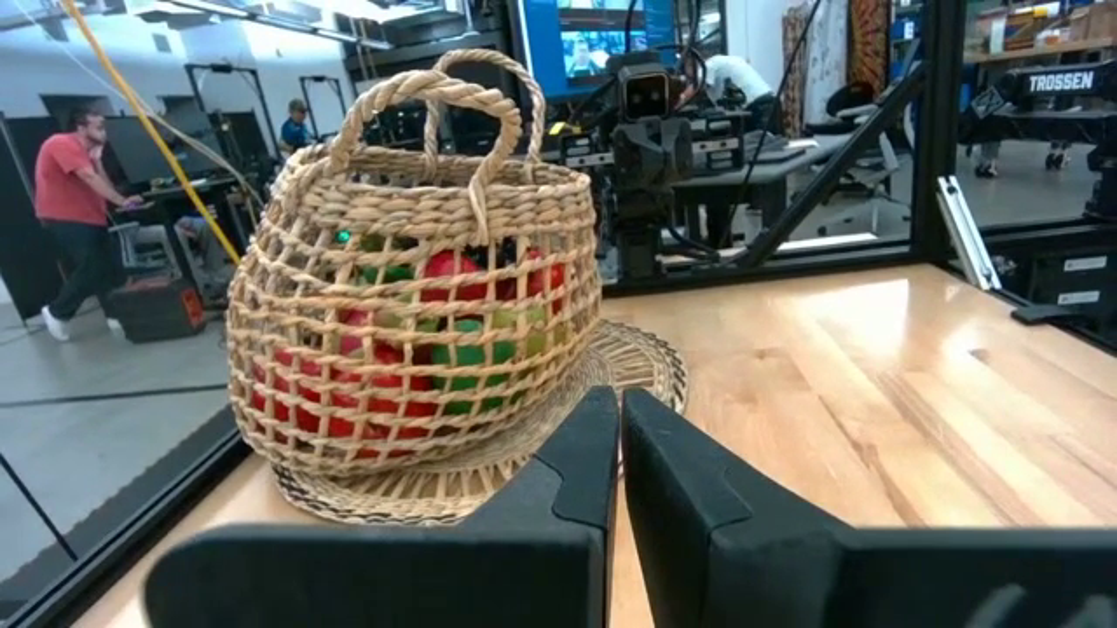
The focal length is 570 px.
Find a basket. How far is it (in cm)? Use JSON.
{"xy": [416, 286], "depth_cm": 36.1}
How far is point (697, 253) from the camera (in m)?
0.768
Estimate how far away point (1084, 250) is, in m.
0.666
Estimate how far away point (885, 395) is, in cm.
43.5
